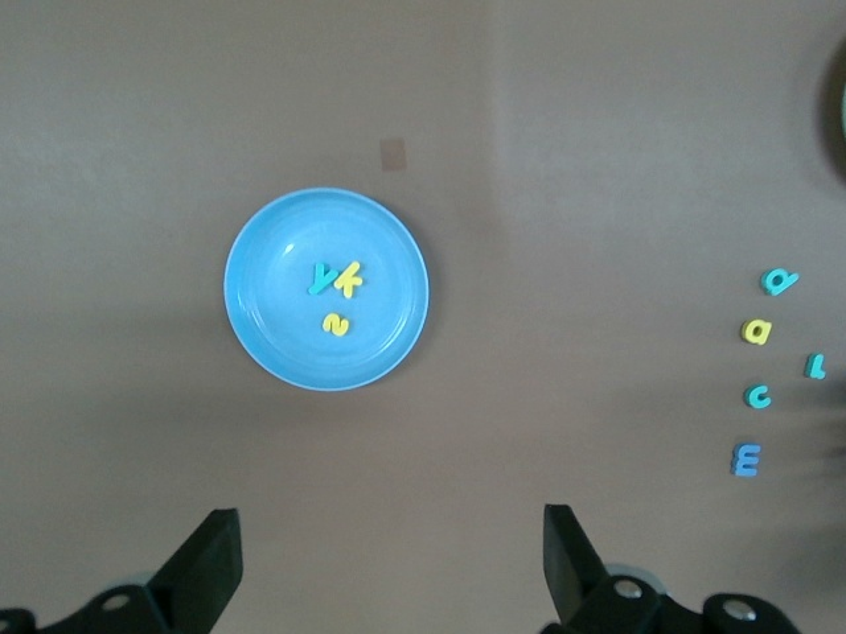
Prompt: how far is the blue plate at (265, 317) in front of gripper along the direction its pointing
(Unit: centimeters) Leave out the unit.
Response: 35.4

Prompt: You're looking through the wrist camera. How would you move to aim straight at the blue plate at (265, 317)? (Unit: centimeters)
Response: left: 15.3, then up: 3.7

